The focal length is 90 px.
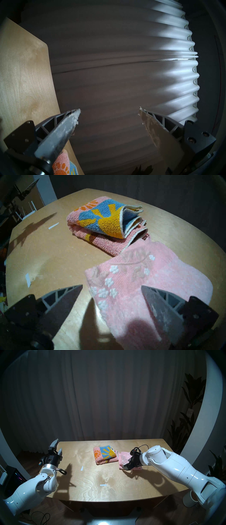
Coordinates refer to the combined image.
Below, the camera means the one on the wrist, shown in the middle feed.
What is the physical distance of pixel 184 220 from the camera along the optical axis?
25.7 centimetres

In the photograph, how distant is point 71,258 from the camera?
201mm

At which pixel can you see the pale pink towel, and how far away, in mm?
(140,272), 133 mm

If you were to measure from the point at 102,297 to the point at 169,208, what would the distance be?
0.962m

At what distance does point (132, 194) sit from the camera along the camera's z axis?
864mm

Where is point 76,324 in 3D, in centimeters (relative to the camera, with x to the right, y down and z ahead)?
(-5.7, 10.0, 12.3)

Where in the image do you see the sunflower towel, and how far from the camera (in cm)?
(104, 221), 16.2 cm

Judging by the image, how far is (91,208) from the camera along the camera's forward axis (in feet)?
0.691

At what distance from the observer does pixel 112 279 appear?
4.54 inches

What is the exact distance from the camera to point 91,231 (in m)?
0.204

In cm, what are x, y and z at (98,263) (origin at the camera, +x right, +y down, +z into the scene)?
(-3.0, 0.4, 18.7)

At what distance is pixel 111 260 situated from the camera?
124 millimetres

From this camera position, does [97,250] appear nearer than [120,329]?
No

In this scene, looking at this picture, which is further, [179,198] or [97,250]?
[179,198]

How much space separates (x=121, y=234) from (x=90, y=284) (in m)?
0.112

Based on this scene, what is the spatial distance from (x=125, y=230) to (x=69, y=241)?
15.8cm

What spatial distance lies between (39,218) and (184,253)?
594mm

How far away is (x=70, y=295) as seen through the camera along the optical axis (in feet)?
0.264

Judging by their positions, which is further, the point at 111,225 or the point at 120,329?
the point at 111,225
